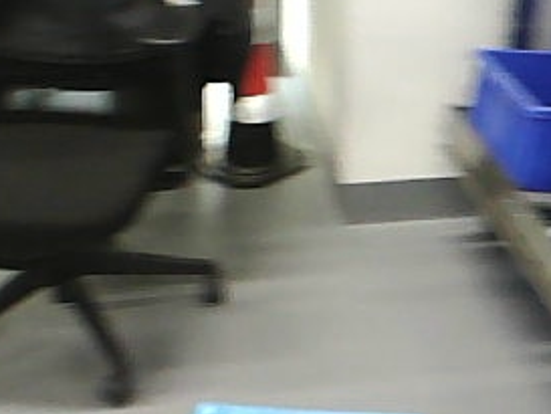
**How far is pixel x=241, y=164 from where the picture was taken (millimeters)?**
2668 mm, roughly.

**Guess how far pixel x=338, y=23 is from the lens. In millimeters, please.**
Depth: 2277 mm.

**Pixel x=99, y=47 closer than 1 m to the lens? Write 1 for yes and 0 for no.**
0

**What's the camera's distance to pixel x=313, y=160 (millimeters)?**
That's 2685 mm.

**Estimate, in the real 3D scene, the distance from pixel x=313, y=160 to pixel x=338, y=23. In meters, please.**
Roughly 0.50 m in a straight line.

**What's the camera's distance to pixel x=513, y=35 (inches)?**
Around 84 in.

